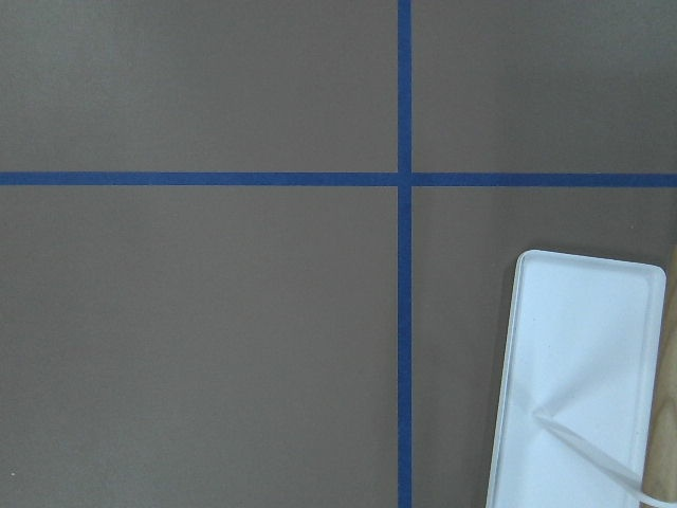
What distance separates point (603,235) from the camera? 361 millimeters
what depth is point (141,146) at 366 millimeters
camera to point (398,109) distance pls 365 millimeters
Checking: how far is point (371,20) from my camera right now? 366 millimeters
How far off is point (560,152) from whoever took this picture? 362 millimeters
